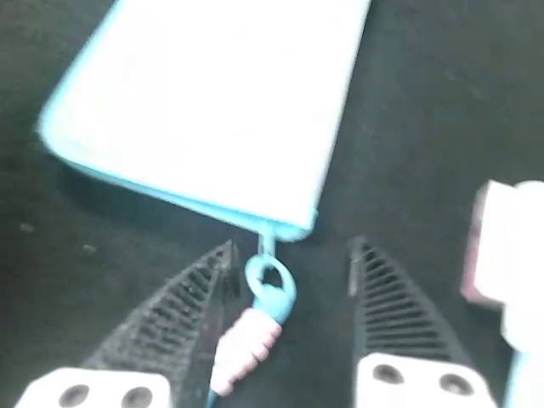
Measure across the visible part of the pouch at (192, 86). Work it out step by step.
Real size ≈ 13.9 cm
Edge pixels: (77, 57), (338, 123)
Apparent size = √((338 - 77)² + (123 - 57)²) = 269 px
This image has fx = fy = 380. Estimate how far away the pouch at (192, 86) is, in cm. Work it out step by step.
Distance = focal length × real size / apparent size = 380 × 13.9 / 269 = 19.6 cm
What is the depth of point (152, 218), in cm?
17.1
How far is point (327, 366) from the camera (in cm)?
16.1
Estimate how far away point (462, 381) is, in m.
0.075
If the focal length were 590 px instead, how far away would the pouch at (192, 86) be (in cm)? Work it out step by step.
Distance = focal length × real size / apparent size = 590 × 13.9 / 269 = 30.5 cm
